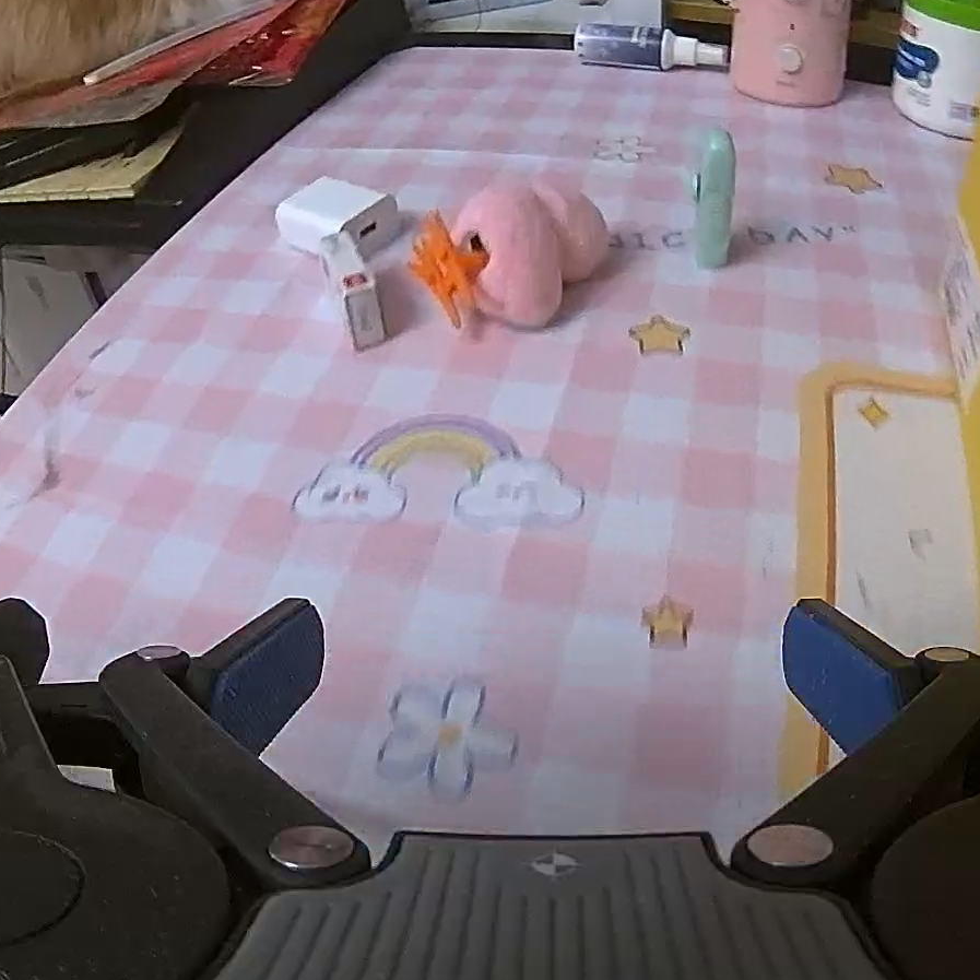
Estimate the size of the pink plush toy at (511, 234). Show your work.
Physical size ≈ 5.7 cm
Opposite edges: (471, 198), (565, 283)
Size in the image = √((565 - 471)² + (283 - 198)²) = 127 px
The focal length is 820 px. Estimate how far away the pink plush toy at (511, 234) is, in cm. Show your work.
Distance = focal length × physical size / size in the image = 820 × 5.7 / 127 = 36.8 cm
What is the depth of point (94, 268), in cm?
108.0
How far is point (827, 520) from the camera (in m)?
0.283
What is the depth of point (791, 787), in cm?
21.4
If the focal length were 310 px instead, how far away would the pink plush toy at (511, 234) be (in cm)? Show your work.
Distance = focal length × physical size / size in the image = 310 × 5.7 / 127 = 13.9 cm
